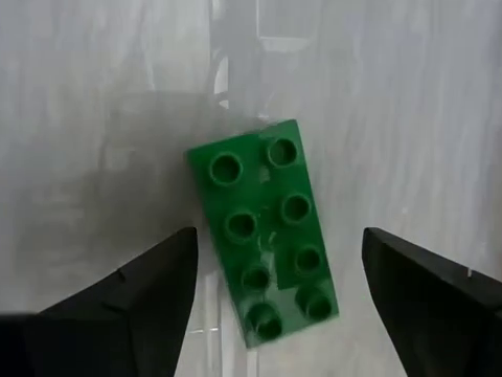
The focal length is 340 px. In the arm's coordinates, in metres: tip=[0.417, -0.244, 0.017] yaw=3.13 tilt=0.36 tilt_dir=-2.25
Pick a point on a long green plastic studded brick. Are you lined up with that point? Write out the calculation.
Long green plastic studded brick: at (265, 233)
Going straight down, the gripper lands at: (276, 246)
Error right in the picture ≈ -0.007 m
Error up in the picture ≈ 0.007 m
Picture right, in the arm's axes = (cos(yaw), sin(yaw)) = (cos(3.13), sin(3.13)) = (-1.000, 0.012)
Picture up, in the arm's axes = (-sin(yaw), cos(yaw)) = (-0.012, -1.000)
Move = error right * picture right + error up * picture up = -0.007 * (-1.000, 0.012) + 0.007 * (-0.012, -1.000) = (0.007, -0.007) m
Target = tip + move = (0.417, -0.244) + (0.007, -0.007) = (0.424, -0.251) m
Length of the move = sqrt(0.007^2 + (-0.007)^2) = 0.010 m
Lined up (within 0.02 m)? 0.010 < 0.02, so yes
